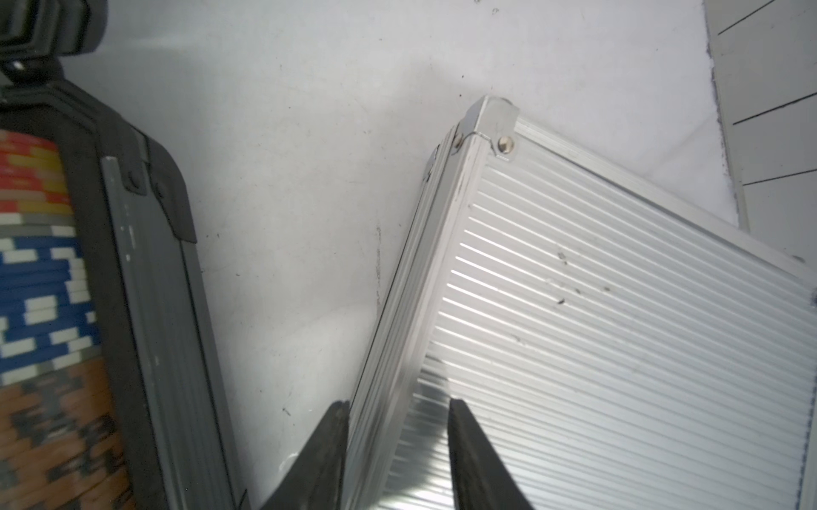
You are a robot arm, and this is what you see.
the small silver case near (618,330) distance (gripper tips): 99 millimeters
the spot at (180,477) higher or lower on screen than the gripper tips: lower
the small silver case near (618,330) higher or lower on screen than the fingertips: higher
